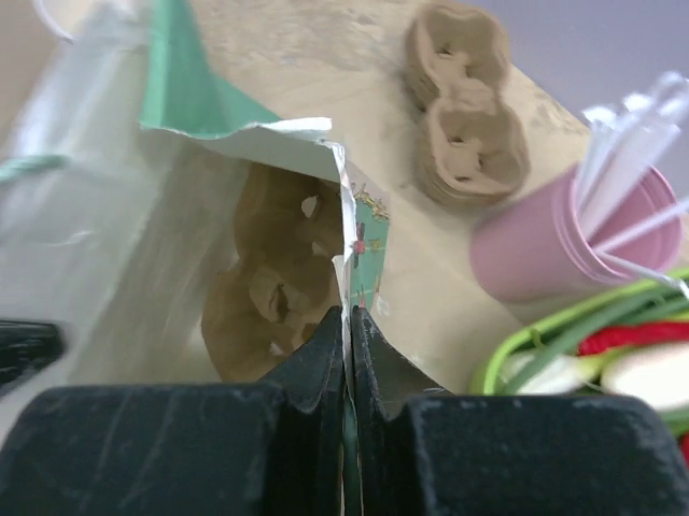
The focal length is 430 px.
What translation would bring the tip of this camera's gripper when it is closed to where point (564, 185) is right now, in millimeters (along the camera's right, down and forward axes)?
(167, -80, 181)

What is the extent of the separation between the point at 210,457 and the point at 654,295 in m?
0.510

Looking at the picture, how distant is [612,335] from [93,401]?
17.37 inches

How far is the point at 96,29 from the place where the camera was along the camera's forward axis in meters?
0.132

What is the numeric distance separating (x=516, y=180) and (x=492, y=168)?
0.120 feet

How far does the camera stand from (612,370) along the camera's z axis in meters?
0.399

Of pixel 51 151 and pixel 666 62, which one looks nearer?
pixel 51 151

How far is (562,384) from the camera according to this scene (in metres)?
0.386

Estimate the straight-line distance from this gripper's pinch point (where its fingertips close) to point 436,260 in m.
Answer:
0.315

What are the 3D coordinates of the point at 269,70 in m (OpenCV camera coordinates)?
(-0.090, -0.210, 0.454)

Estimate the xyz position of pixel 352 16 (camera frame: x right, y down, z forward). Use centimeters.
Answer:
(-0.1, -29.1, 49.3)

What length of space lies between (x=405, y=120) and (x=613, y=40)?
23.3 centimetres

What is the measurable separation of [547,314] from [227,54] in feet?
1.462

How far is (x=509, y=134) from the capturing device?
16.66 inches

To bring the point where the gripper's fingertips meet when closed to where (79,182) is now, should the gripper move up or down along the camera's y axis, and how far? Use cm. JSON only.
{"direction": "up", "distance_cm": 4.6}

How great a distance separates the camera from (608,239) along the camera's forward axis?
1.249 ft

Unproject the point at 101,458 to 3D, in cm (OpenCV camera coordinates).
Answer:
(-1.8, 1.4, 3.0)

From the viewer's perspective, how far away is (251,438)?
0.103 ft

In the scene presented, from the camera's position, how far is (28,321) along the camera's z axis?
0.134 metres

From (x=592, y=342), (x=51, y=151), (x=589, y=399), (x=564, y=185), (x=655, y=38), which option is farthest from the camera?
(x=655, y=38)

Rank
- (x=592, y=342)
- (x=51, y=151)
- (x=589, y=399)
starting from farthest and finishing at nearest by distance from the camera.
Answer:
(x=592, y=342) → (x=51, y=151) → (x=589, y=399)

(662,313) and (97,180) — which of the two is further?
(662,313)

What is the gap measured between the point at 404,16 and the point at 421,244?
0.941ft

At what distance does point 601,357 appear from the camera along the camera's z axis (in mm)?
404

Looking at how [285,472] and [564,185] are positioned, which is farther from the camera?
[564,185]

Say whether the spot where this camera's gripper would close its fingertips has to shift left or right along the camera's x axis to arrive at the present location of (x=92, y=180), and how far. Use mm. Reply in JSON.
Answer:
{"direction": "left", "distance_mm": 87}

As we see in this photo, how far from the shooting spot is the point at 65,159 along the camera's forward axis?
0.444 ft
